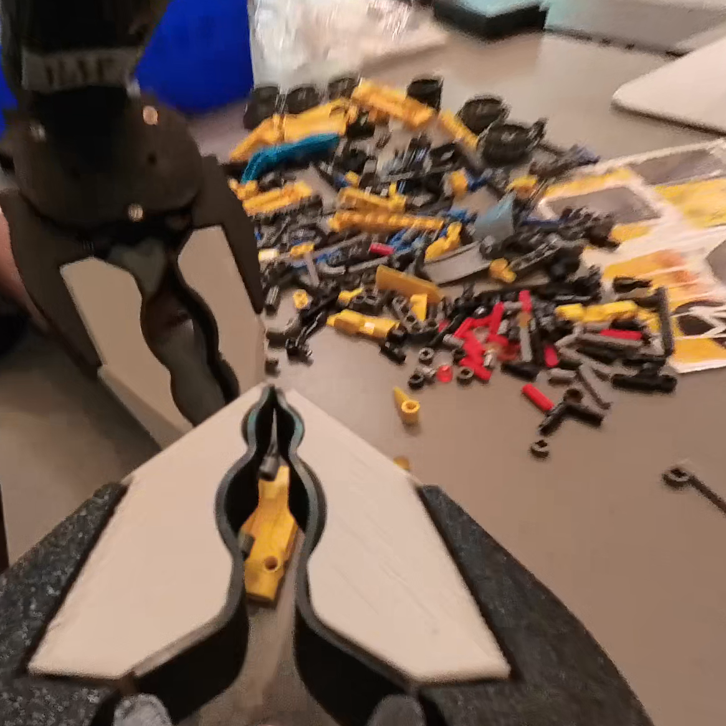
[request] Kindly provide the distance between the blue bin seen at [200, 34] and the surface at [670, 624].
A) 103.4 centimetres B) 57.5 centimetres C) 186.1 centimetres D) 334.9 centimetres
[reply] B)
[request] what is distance of the instruction sheet seen at [718, 254] to the camera
A) 115.5 centimetres B) 30.5 centimetres C) 224.8 centimetres D) 59.3 centimetres
[reply] B)
[request] What distance separates the blue bin seen at [200, 34] from the camera?
A) 32.1 centimetres B) 50.7 centimetres
[reply] B)
